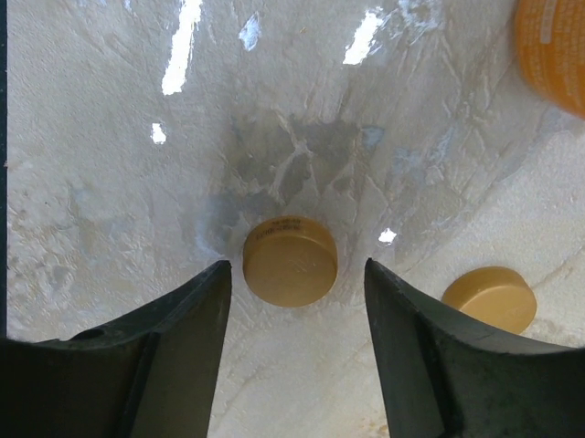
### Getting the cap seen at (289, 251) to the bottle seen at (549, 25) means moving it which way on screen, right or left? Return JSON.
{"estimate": "right"}

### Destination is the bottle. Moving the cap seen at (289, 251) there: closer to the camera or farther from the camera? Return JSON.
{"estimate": "closer"}

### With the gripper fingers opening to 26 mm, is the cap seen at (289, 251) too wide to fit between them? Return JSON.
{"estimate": true}

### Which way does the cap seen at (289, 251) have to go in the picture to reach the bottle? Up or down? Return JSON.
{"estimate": "up"}

